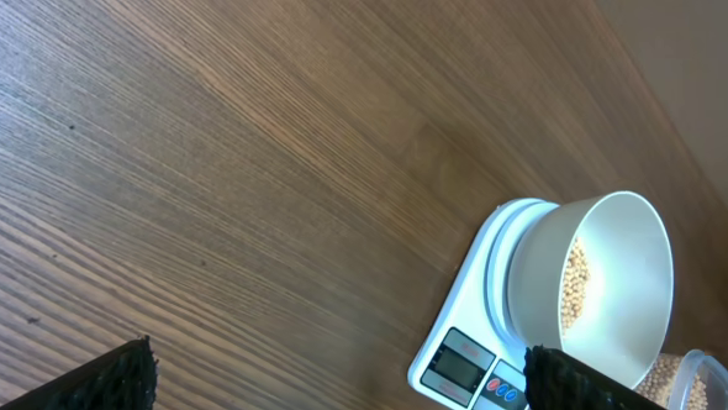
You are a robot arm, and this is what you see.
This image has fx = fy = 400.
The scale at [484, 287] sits 11.3 inches from the gripper's fingertips.
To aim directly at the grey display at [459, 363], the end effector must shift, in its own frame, down.
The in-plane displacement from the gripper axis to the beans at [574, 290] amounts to 8.6 inches to the right and 6.1 inches down.
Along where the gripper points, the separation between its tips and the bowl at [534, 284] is 7.4 inches.
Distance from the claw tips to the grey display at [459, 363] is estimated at 11.3 inches.
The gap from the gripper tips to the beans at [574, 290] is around 14.4 inches.
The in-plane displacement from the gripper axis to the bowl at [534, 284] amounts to 5.7 inches to the right and 4.2 inches down.
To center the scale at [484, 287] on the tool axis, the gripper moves 4.7 inches to the right and 5.3 inches down.
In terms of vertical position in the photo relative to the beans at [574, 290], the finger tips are further down.
